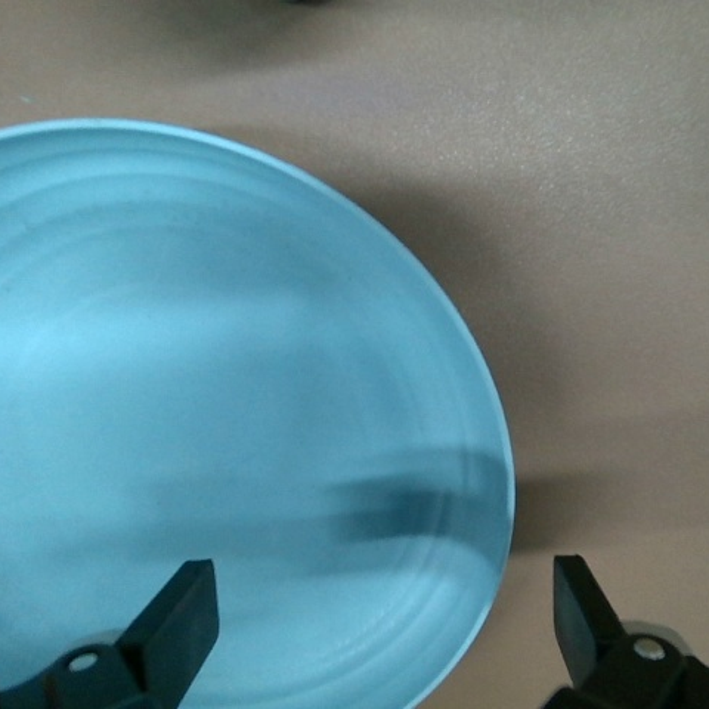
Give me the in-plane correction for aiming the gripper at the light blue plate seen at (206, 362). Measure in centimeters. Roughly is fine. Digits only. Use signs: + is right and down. (-5, -6)
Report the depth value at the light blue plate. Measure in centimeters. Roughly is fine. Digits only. 17
